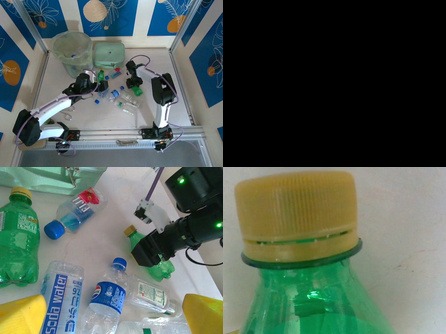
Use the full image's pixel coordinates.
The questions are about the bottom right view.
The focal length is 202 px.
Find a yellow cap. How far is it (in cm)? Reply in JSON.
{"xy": [297, 213], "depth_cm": 7.2}
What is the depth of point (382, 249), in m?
0.093
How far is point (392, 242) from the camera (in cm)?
9.2
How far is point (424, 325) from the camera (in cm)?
11.3
